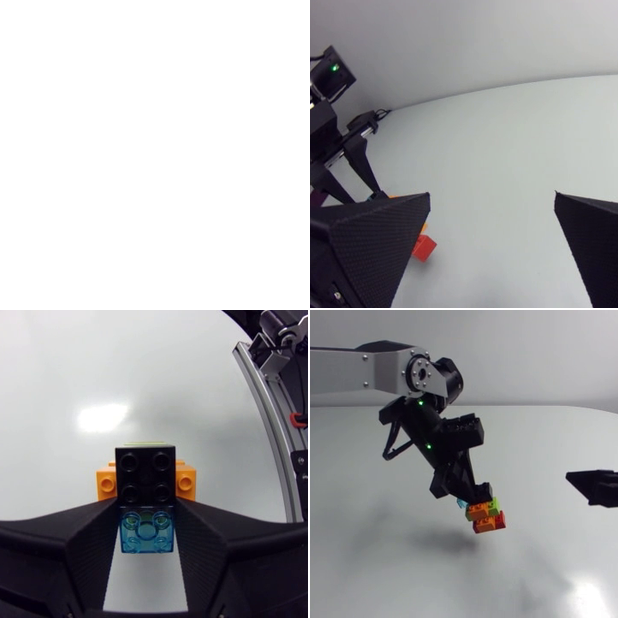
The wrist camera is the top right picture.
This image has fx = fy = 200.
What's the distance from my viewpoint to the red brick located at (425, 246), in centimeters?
23.1 cm

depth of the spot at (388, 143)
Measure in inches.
29.6 in

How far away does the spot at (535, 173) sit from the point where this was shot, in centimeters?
35.4 cm

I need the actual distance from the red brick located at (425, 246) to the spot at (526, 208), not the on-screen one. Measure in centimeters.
17.0 cm

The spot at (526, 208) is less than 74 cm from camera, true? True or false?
true

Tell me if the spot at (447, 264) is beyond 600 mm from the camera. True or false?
false

